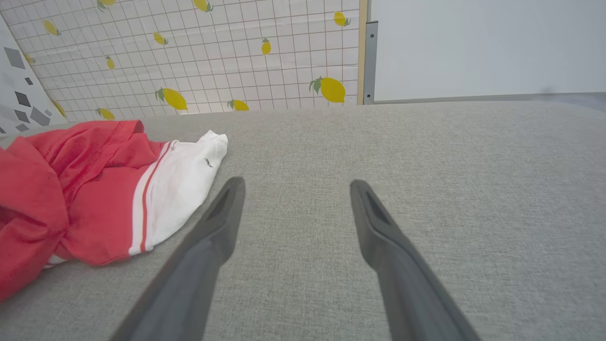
[INFO] how much farther pixel [65, 5] is than pixel [6, 262]: 632 millimetres
[INFO] how much farther pixel [233, 165] is than pixel [347, 301]: 120 millimetres
[INFO] how much farther pixel [287, 84] is than pixel [264, 124]: 520 millimetres
[INFO] range to pixel [319, 309]: 170 millimetres
[INFO] distance between pixel [347, 301] and pixel [6, 262]: 237 millimetres
